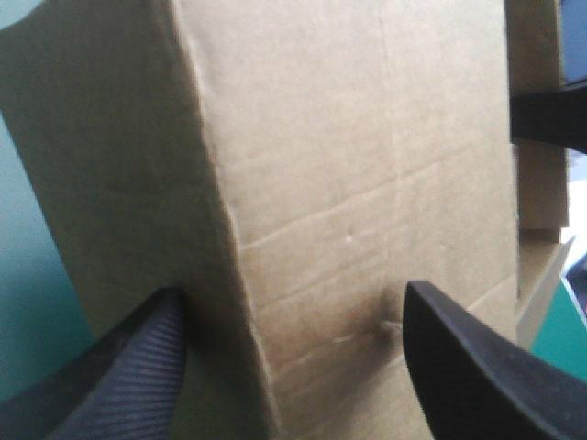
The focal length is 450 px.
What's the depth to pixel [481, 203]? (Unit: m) It's 0.166 meters away.
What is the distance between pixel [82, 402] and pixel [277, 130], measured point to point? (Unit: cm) That's roughly 6.3 centimeters.
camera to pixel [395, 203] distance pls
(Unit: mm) I'd estimate 131 millimeters.
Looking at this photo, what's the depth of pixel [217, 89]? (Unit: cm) The depth is 9.1 centimeters.
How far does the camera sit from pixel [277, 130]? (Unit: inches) 4.0 inches, roughly.
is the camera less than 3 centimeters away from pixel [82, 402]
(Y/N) N
